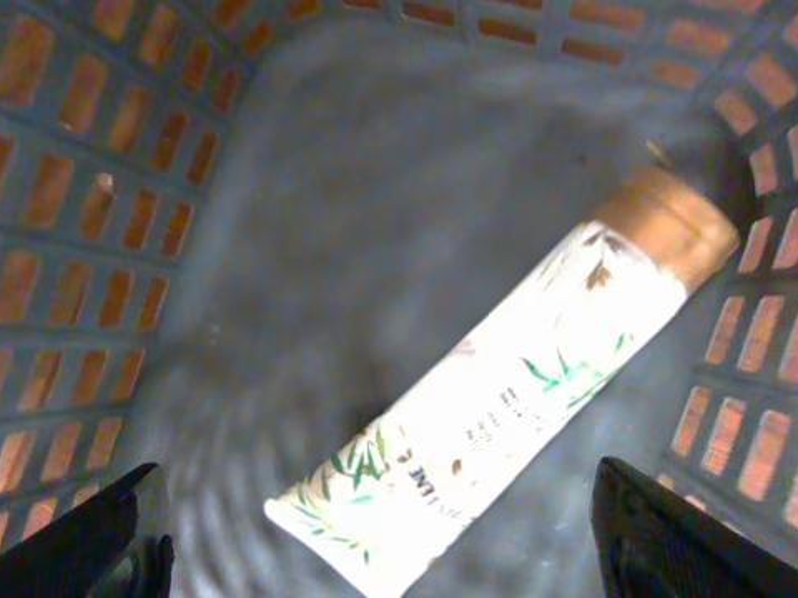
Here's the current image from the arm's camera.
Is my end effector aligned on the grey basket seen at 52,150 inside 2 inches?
no

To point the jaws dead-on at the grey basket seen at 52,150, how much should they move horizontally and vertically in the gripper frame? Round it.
12 centimetres to the left / 4 centimetres up

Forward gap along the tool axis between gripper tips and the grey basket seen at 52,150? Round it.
~13 centimetres

